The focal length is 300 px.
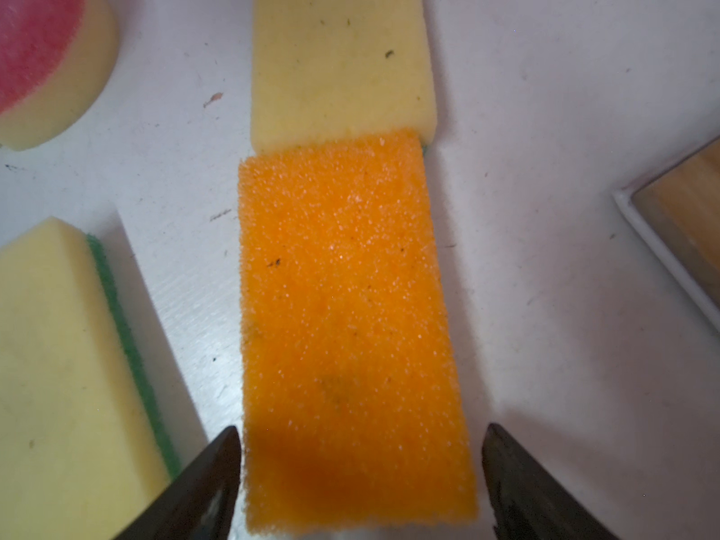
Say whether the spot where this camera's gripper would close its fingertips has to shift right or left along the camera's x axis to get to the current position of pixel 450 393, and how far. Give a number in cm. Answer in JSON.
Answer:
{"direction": "right", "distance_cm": 2.6}

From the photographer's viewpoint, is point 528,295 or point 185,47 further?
point 185,47

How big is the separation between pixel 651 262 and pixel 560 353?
0.151 feet

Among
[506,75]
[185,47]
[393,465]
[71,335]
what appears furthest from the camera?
[185,47]

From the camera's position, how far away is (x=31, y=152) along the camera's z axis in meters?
0.15

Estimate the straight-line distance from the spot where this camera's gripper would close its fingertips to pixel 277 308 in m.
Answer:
0.05

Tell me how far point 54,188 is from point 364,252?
161mm

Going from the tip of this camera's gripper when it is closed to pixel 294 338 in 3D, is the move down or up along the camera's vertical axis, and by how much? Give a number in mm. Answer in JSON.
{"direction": "up", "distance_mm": 30}

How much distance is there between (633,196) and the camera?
0.11 m

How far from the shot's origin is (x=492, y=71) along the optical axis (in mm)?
133

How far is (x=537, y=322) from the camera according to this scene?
0.11 meters

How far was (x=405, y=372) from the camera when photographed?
0.300 ft

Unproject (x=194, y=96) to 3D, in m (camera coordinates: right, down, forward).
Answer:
(-0.081, -0.080, 0.148)

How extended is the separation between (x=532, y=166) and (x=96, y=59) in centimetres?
21.6

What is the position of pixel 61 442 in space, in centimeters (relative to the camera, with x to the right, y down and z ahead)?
(-9.9, 5.3, 10.0)

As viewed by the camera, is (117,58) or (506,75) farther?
(117,58)

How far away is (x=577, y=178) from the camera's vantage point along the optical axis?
4.69 inches

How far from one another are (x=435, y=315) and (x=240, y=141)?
0.375 ft

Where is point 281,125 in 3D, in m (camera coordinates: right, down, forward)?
(-0.031, -0.053, 0.119)

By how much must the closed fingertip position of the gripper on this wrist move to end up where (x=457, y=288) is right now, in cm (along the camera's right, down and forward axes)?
(3.7, -4.4, 2.1)

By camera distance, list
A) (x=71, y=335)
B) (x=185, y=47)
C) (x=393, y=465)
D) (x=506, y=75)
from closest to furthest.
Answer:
(x=393, y=465), (x=71, y=335), (x=506, y=75), (x=185, y=47)

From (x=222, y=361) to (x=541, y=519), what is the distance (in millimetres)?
110

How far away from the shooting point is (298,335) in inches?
3.80

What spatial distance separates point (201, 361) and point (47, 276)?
0.211ft

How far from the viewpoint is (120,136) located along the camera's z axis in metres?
0.15

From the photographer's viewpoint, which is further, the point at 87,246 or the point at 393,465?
the point at 87,246

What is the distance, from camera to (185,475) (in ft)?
0.24
